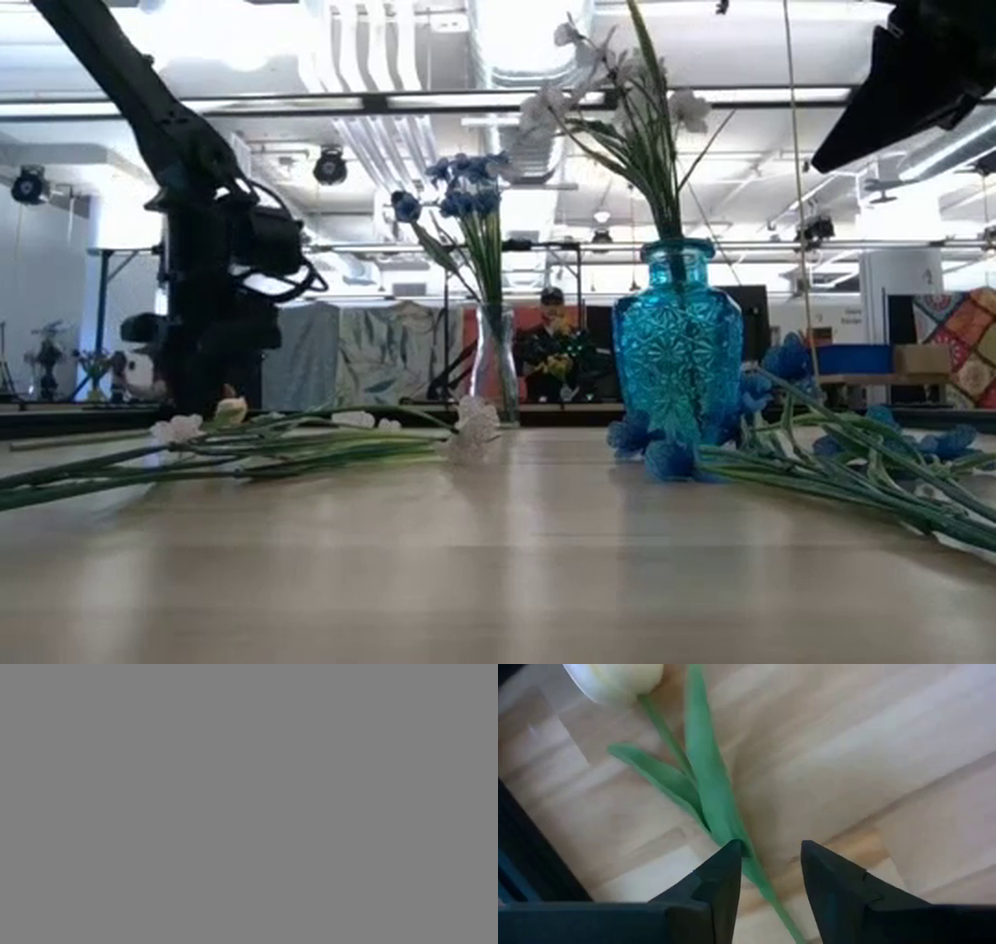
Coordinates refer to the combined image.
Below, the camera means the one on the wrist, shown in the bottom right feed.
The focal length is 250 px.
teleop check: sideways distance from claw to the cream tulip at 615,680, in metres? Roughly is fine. left: 0.06
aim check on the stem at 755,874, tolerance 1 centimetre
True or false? False
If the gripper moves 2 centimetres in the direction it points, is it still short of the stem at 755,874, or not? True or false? False
